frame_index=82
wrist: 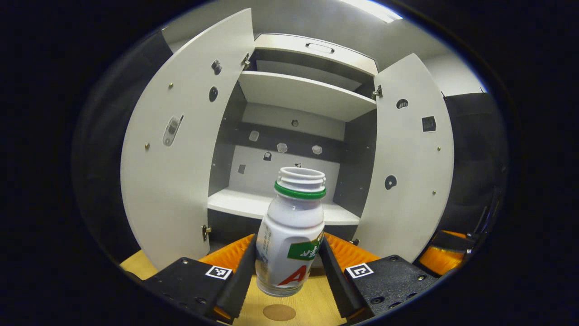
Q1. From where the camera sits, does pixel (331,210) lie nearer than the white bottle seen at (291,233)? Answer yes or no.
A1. no

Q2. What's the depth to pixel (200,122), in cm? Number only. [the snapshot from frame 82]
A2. 23.4

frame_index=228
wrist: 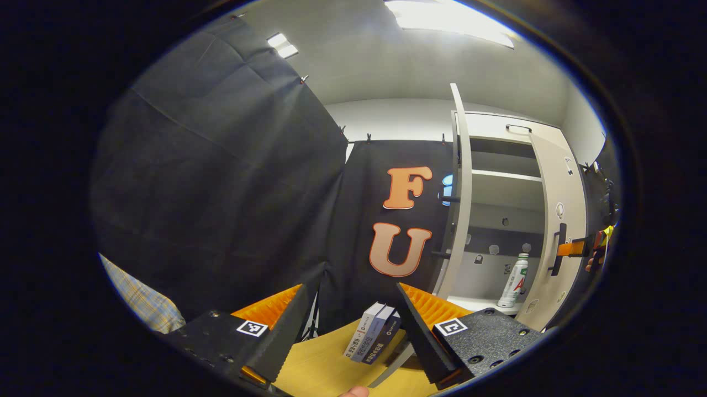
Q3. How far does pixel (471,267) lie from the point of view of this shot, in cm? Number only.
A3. 52.8

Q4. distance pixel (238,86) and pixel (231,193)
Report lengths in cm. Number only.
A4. 39.4

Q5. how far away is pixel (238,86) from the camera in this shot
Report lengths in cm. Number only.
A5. 34.8

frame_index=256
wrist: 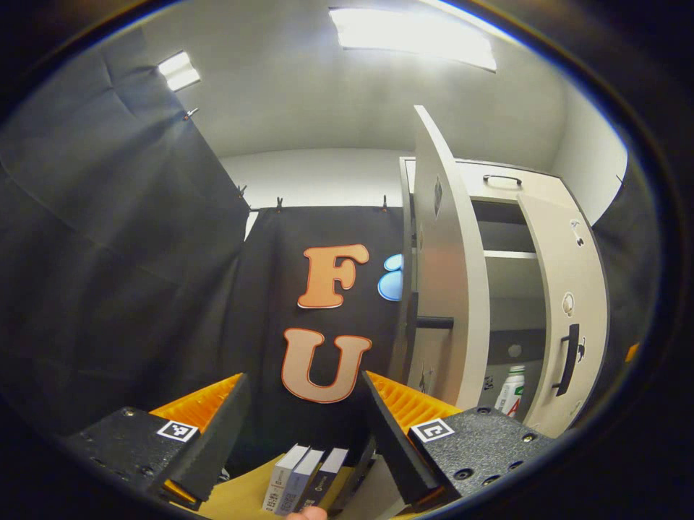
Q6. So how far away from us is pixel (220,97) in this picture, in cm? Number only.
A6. 126.1

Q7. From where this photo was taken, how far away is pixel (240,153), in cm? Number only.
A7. 200.2

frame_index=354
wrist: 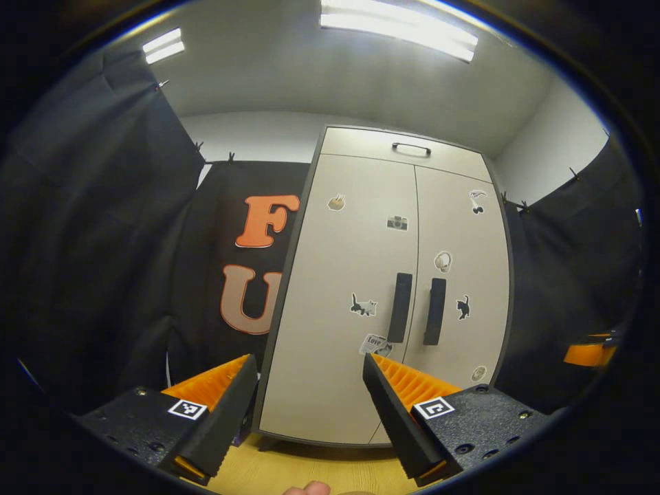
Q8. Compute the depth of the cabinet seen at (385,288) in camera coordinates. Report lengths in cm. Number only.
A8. 40.1

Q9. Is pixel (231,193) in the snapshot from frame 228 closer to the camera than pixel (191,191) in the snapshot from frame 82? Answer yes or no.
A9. no

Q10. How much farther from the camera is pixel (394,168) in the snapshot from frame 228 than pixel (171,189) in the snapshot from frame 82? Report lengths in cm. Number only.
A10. 89.4

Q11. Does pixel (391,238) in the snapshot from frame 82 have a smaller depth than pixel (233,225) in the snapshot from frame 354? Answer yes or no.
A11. yes

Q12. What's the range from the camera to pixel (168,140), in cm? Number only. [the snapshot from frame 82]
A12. 15.3

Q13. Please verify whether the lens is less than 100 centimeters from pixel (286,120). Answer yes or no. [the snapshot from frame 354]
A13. no

